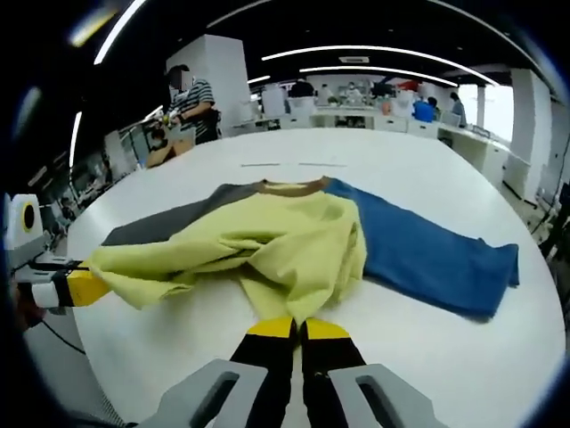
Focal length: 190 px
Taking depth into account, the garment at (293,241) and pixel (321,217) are 10.7 centimeters apart.
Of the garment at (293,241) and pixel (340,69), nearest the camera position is the garment at (293,241).
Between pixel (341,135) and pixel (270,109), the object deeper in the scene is pixel (270,109).
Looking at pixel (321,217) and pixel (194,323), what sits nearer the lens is pixel (194,323).
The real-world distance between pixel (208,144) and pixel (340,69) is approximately 588.7 centimeters.
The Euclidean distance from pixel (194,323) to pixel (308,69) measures 681.2 centimeters.
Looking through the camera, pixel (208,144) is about 106.7 centimeters away.
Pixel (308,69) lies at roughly 443.8 centimeters from the camera.
